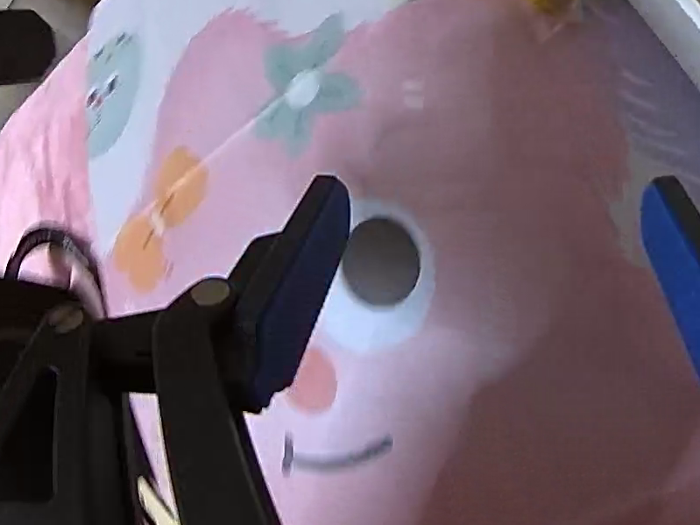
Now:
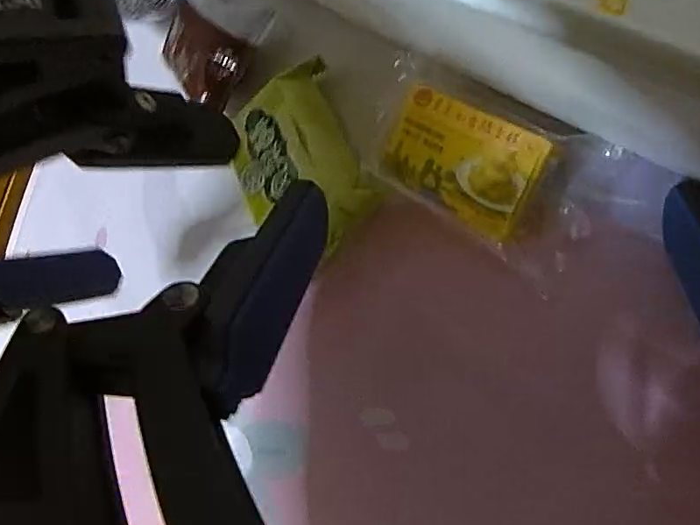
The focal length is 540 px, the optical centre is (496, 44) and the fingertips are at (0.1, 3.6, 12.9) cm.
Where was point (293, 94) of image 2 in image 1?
out of view
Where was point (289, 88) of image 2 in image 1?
out of view
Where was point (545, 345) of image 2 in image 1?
[526, 69]
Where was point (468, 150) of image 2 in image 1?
out of view
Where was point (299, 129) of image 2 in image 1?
out of view
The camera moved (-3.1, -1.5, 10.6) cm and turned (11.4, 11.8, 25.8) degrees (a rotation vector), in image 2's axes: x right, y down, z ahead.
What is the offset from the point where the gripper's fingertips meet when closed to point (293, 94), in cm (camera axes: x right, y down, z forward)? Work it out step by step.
In image 1: out of view, so can't triangulate
Depth by eye ≈ 16.5 cm
Right of the camera ≈ -6.6 cm
Down from the camera ≈ 1.6 cm
Offset = (right, down, depth) - fingertips = (-6.6, 1.6, 16.5) - (0.1, 3.6, 12.9) = (-6.7, -2.0, 3.6) cm
Would the fingertips close on that exact spot? no
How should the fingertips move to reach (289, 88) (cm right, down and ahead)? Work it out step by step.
In image 1: out of view, so can't triangulate
Depth by eye ≈ 16.7 cm
Right of the camera ≈ -6.8 cm
Down from the camera ≈ 1.4 cm
Offset = (right, down, depth) - fingertips = (-6.8, 1.4, 16.7) - (0.1, 3.6, 12.9) = (-6.9, -2.2, 3.8) cm
Would the fingertips close on that exact spot? no
